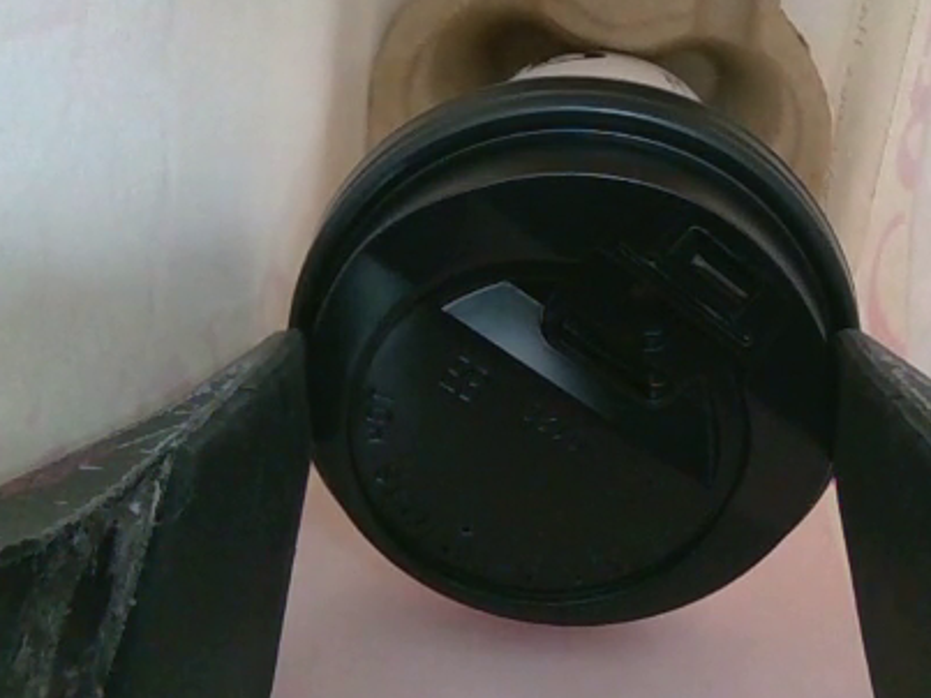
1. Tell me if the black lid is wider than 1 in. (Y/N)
Y
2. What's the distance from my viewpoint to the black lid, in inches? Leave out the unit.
5.0
